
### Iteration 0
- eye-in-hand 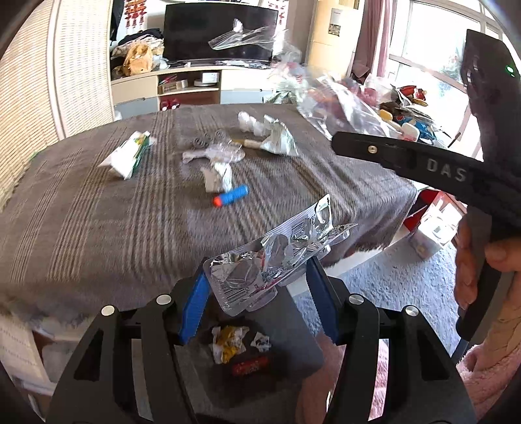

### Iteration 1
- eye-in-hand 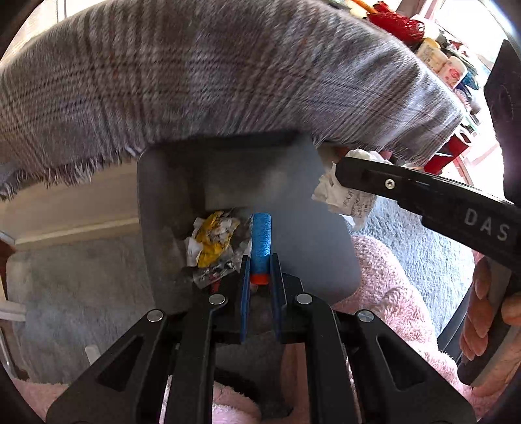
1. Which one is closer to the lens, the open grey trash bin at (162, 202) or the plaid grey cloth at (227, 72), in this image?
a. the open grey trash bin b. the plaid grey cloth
b.
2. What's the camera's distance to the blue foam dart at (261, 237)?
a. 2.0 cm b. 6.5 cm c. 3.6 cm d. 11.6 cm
d.
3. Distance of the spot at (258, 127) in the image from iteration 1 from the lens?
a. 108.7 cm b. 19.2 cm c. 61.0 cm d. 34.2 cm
b.
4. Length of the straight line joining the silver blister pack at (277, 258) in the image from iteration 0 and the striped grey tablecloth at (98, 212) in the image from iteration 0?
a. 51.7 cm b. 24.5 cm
b.
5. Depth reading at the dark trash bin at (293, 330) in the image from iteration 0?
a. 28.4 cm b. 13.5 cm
a.
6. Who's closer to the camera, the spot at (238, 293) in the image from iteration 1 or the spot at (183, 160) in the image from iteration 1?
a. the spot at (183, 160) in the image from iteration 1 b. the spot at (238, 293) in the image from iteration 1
b.
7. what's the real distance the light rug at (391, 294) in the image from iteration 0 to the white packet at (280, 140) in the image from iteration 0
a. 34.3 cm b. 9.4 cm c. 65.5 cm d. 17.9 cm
c.
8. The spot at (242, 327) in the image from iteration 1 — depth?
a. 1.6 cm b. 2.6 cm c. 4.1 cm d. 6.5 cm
d.
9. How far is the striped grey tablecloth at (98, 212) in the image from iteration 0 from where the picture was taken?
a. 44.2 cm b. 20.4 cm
b.
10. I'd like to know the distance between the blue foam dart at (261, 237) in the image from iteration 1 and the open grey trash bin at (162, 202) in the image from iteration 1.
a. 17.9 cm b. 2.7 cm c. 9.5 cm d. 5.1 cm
c.
